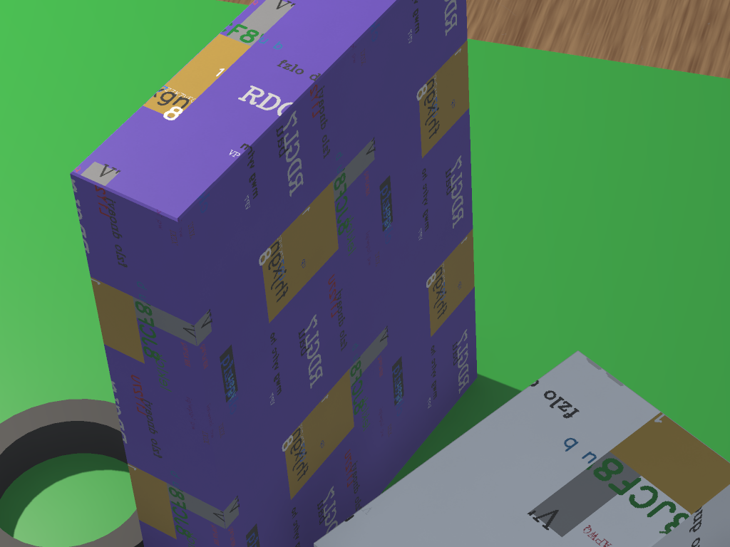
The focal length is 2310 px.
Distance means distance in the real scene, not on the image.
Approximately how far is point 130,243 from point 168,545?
0.19 meters

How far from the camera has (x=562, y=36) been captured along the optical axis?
7.780 feet

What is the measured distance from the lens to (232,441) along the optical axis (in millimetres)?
937

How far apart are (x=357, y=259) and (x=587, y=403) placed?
0.14m

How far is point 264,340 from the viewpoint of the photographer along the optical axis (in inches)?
36.54

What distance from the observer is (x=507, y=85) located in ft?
4.23

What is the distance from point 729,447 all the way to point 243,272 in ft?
1.03

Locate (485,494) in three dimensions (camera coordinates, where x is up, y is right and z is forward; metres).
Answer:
(-0.096, 0.052, 1.004)

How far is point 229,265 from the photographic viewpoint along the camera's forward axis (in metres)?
0.88

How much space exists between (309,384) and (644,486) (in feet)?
0.50

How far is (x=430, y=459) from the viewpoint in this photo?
1.02m

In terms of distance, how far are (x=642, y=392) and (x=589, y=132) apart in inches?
7.49

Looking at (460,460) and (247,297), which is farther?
(460,460)

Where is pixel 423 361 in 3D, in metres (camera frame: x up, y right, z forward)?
(-0.041, 0.027, 1.072)

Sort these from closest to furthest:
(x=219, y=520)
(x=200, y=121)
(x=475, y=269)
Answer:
1. (x=200, y=121)
2. (x=219, y=520)
3. (x=475, y=269)

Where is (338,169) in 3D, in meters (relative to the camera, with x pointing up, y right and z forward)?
(0.042, -0.010, 0.927)

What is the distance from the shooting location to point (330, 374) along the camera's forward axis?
39.08 inches

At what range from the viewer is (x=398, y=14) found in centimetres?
92.1

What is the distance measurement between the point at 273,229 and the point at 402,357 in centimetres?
16.9

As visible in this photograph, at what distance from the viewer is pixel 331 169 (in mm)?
921

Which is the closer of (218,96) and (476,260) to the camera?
(218,96)

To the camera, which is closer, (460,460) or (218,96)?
(218,96)

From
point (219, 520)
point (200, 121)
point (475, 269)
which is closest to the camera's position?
point (200, 121)
